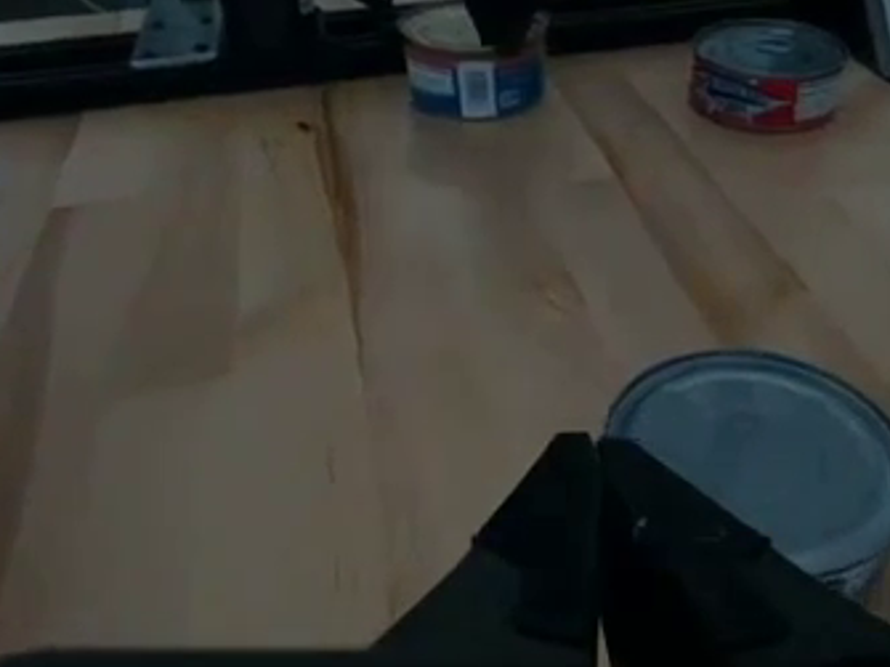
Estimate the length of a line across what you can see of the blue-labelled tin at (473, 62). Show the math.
Physical size ≈ 7.7 cm
Edge pixels: (407, 62), (543, 62)
Apparent size = 543 - 407 = 136 px
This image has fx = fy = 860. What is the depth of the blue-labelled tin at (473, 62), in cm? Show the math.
Depth = focal length · physical size / apparent size = 860 · 7.7 / 136 = 48.7 cm
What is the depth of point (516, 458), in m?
0.29
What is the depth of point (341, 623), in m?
0.24
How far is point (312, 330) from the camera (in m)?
0.34
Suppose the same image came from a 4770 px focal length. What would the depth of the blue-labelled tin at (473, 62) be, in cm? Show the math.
Depth = focal length · physical size / apparent size = 4770 · 7.7 / 136 = 270.1 cm
